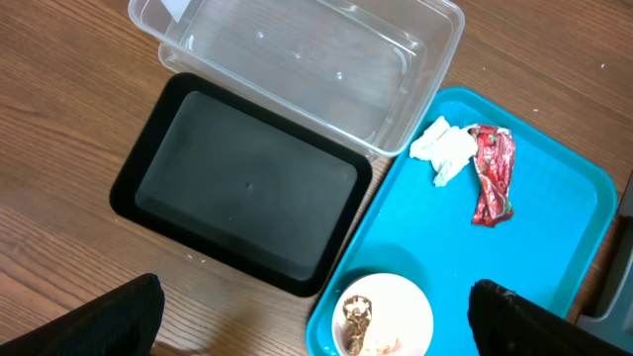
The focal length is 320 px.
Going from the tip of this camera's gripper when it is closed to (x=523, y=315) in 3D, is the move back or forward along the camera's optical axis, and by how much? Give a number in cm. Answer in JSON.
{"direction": "back", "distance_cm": 2.3}

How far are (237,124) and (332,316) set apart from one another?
277 millimetres

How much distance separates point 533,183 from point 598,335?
20.8 centimetres

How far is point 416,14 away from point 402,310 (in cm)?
36.0

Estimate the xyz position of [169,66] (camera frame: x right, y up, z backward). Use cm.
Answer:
(-19.1, 14.5, -41.2)

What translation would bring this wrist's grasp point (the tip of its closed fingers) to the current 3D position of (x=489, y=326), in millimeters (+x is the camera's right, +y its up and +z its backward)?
(47, -6, 10)

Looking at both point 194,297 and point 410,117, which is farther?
point 194,297

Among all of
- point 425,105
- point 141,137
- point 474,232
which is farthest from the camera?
point 474,232

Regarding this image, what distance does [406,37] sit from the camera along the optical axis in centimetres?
43.5

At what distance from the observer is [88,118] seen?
40.3cm

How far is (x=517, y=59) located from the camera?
18.10 inches

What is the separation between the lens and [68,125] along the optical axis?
400mm

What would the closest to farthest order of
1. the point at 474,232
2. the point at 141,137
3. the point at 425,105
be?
the point at 425,105, the point at 141,137, the point at 474,232

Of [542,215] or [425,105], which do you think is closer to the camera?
[425,105]

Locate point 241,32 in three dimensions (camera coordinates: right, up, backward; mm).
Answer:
(-100, 195, -425)

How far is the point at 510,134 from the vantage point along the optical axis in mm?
424

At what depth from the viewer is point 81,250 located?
0.393 m

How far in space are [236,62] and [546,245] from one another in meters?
0.493

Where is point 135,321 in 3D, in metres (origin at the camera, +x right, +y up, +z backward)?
(-0.047, -0.037, -0.082)

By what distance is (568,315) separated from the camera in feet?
1.453

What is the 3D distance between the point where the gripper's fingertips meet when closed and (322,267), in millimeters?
329

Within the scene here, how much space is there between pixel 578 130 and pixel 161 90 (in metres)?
0.583

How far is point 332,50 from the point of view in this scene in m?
0.434

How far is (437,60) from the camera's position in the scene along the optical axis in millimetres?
360

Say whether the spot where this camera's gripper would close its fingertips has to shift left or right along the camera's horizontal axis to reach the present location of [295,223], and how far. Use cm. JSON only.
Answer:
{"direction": "left", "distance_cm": 2.8}

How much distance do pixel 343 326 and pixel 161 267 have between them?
23.8 centimetres

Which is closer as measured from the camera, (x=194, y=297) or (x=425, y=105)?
(x=425, y=105)
